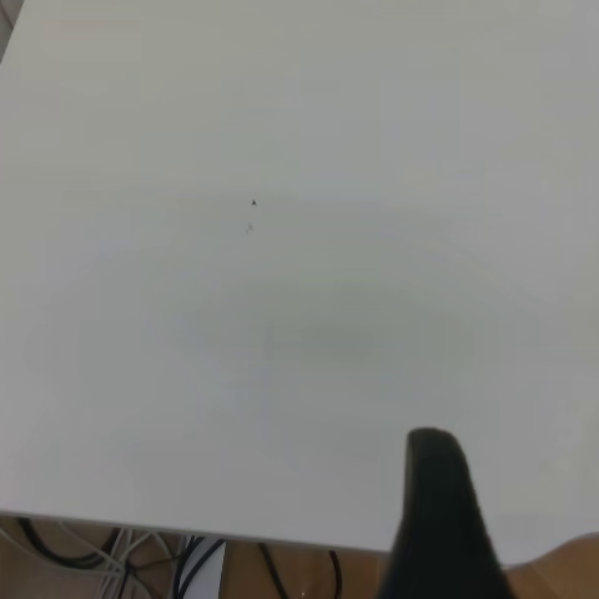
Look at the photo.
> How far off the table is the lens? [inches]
Roughly 17.9 in.
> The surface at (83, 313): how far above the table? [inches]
Roughly 0.0 in.
